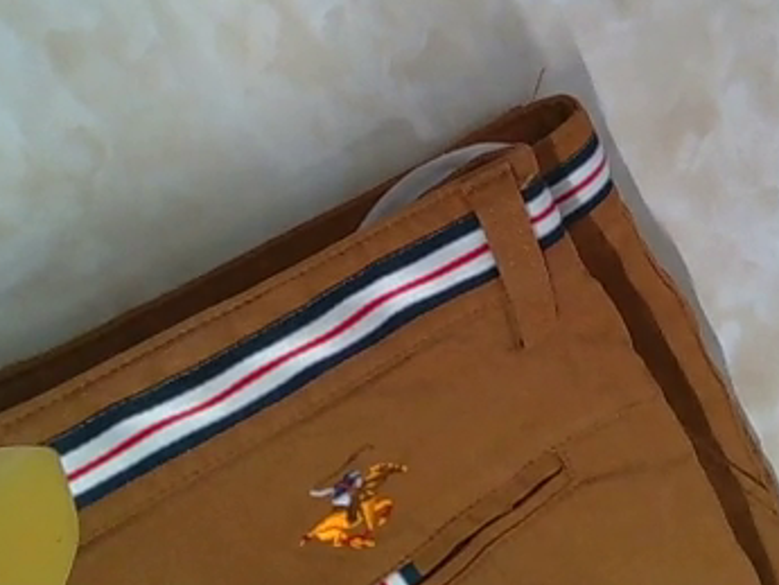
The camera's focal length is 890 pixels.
Gripper needs to go left or right to reach the brown cloth at (425, 459)? left
How far ahead along the tool axis is the brown cloth at (425, 459) from the TCP, in inches? 4.7
